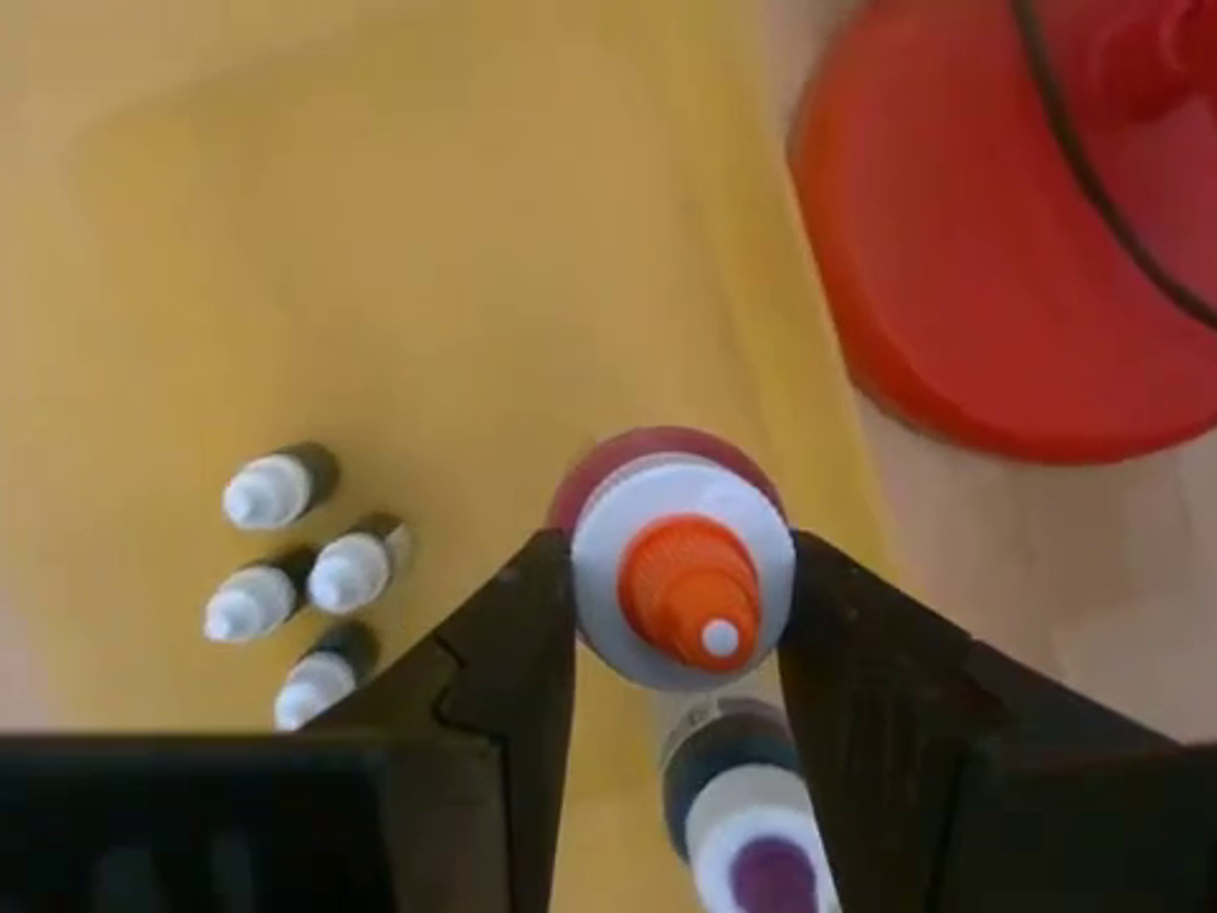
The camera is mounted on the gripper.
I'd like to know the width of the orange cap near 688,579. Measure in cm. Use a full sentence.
The orange cap near 688,579 is approximately 1.6 cm in width.
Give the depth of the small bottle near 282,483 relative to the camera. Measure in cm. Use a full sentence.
From where the picture was taken, the small bottle near 282,483 is about 19.9 cm away.
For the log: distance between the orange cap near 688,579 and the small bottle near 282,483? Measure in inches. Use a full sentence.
The straight-line distance between the orange cap near 688,579 and the small bottle near 282,483 is 5.5 in.
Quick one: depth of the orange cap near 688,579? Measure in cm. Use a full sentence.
From the viewpoint of this photo, the orange cap near 688,579 is 9.0 cm away.
